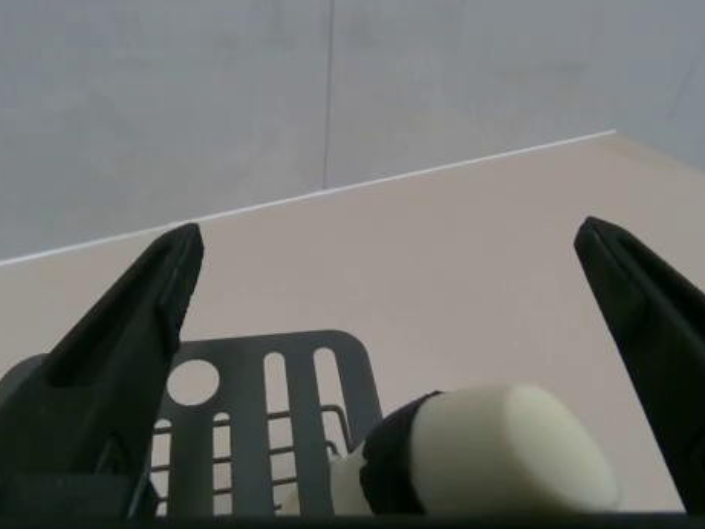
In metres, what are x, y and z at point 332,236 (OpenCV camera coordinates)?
(-0.025, -0.035, 0.628)

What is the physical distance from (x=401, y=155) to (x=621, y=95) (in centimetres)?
38.6

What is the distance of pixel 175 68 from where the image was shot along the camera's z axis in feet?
1.632

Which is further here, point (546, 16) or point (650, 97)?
point (650, 97)

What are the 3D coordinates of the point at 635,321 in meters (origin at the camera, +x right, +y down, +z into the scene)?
(0.059, 0.012, 0.103)

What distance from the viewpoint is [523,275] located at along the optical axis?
23.68 inches

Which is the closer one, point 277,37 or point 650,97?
point 277,37

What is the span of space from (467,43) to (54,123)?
0.467 meters

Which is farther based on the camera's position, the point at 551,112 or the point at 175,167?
the point at 551,112

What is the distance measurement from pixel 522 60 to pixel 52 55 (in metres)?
0.545

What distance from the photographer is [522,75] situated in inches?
26.66

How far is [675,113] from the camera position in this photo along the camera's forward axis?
2.713ft

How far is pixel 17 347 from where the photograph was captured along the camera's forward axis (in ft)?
1.469

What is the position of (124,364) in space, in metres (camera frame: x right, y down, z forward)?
(-0.038, 0.017, 0.084)

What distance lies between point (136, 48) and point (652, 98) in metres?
0.783

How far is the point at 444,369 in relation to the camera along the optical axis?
1.546 ft

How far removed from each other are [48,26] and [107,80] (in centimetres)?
6.1

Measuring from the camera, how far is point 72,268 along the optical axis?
53.1cm

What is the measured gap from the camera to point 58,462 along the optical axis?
66 millimetres

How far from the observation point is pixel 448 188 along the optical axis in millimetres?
706

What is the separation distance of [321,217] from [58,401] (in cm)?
58.0
